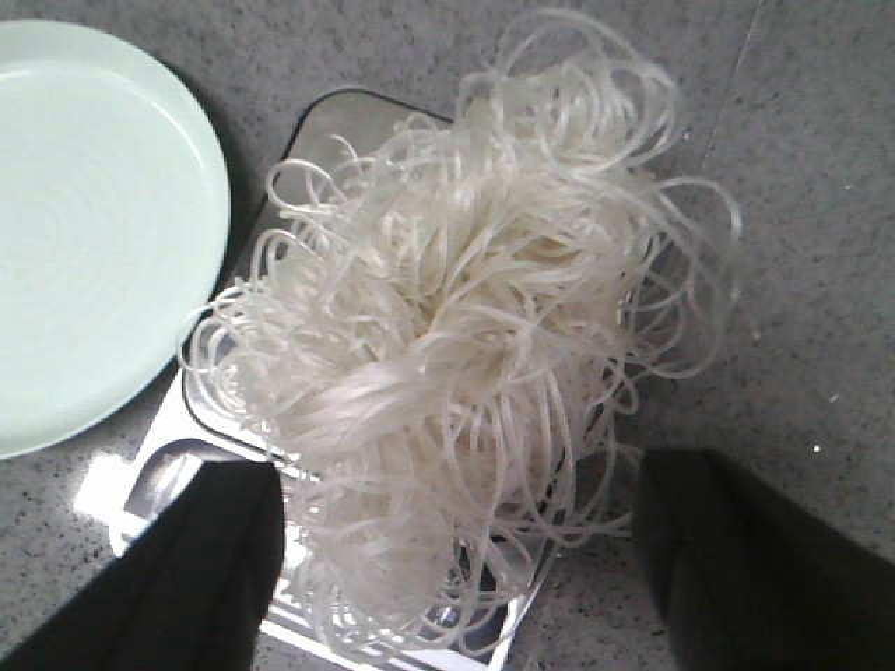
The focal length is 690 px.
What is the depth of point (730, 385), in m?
0.28
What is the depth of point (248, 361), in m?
0.21
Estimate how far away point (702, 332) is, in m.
0.29
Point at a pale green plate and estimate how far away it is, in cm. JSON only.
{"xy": [116, 195], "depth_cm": 29.3}
